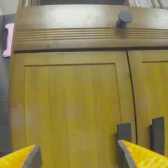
Input: Which is the far one, point <145, 163> or point <24, 151>?
Output: point <24, 151>
Input: Between point <24, 151> and point <151, 158>, what's the distance? I need it in cm.
Output: 10.1 centimetres
Input: How far off is point <131, 155> from whoever took this picture? I need it in cm.
Output: 11.5 centimetres
Input: distance point <145, 163> and point <131, 155>
I need it in cm.
Output: 1.8 centimetres
Input: the depth at point <22, 165>? I need it in cm.
Output: 9.8 centimetres
